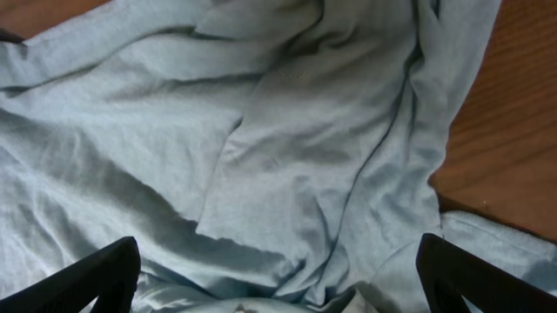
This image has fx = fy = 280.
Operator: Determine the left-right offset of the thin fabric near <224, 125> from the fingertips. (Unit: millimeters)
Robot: 37 to the left
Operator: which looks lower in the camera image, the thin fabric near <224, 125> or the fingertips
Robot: the fingertips
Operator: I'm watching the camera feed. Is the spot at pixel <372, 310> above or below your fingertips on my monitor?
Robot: below
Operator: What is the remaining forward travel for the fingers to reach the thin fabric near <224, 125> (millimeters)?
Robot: 120
